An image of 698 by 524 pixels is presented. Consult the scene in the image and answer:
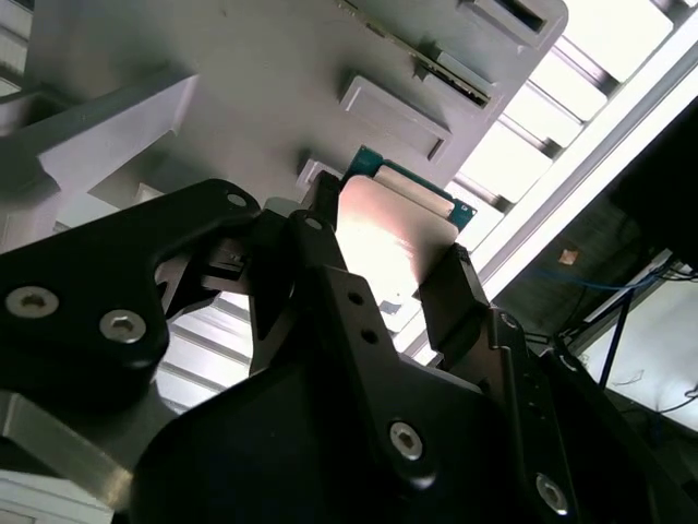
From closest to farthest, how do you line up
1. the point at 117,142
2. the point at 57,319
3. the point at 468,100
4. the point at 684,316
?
the point at 57,319 < the point at 117,142 < the point at 468,100 < the point at 684,316

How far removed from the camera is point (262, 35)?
20.3cm

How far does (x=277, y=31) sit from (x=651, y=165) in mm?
1167

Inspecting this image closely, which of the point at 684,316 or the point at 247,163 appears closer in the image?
the point at 247,163

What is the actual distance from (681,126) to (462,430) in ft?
4.23

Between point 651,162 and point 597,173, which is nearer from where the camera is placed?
point 597,173

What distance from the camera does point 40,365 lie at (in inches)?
2.29

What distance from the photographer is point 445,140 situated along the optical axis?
0.22 m

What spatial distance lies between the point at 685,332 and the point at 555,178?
130.8 centimetres

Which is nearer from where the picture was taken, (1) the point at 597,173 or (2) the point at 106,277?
(2) the point at 106,277

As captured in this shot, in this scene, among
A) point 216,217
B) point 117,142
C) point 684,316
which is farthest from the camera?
point 684,316

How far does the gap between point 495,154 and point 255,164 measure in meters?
0.13

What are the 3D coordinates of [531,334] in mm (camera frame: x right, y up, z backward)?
(556, -226, -1302)

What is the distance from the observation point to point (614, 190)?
1.13 metres

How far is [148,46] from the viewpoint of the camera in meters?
0.21

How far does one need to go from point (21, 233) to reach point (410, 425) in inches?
4.03

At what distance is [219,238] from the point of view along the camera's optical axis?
0.10 meters

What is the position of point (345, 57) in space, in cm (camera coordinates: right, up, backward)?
(-0.1, 9.7, -20.7)

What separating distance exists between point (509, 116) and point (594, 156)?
56 millimetres

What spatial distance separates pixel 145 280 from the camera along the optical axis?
7.4 cm

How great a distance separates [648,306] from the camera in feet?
3.80

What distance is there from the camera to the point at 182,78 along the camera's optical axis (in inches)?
8.05

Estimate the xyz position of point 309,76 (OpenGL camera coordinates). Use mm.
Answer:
(-19, 90, -212)
